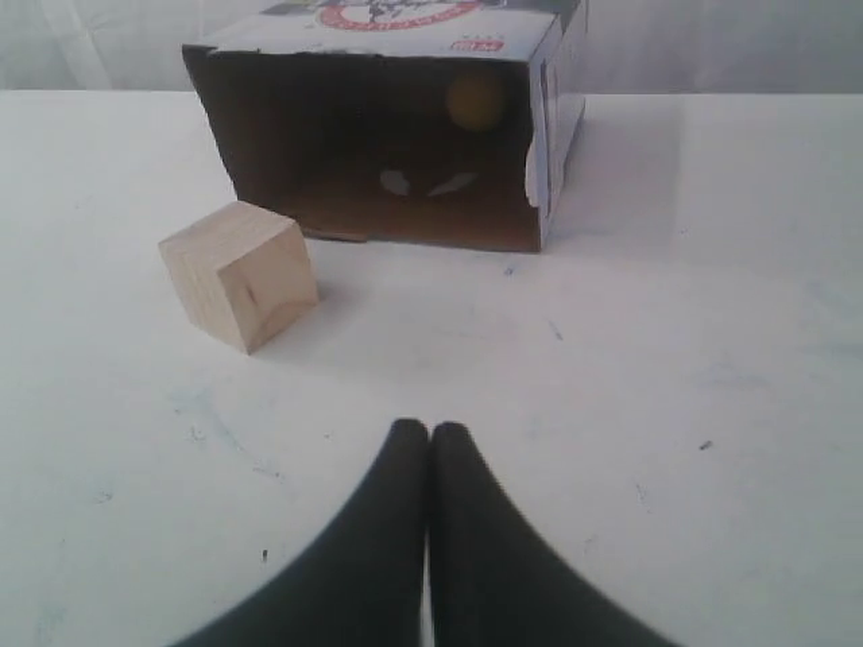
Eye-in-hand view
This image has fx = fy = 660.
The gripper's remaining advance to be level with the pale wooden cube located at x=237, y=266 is 25.9 cm.
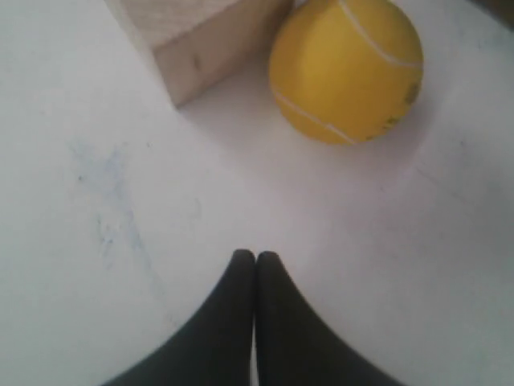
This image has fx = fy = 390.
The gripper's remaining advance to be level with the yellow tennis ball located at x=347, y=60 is 3.8 cm.
